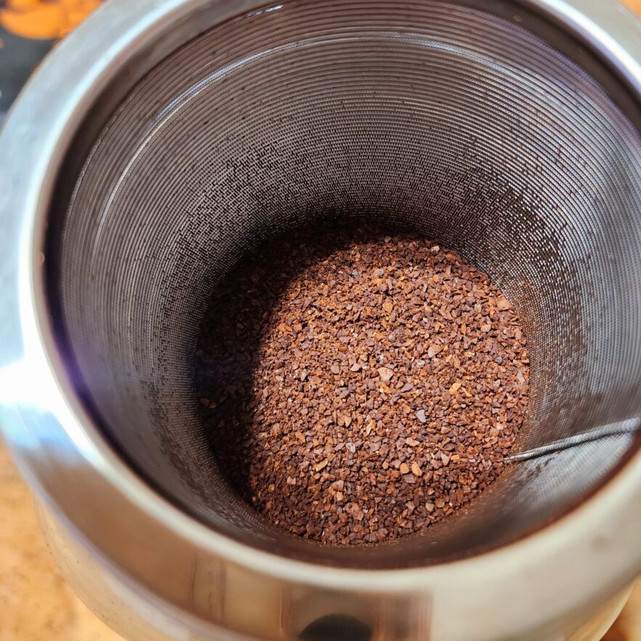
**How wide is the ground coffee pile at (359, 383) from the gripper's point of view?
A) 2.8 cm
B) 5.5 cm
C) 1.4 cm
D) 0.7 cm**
B

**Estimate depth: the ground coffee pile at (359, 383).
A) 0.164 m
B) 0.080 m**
A

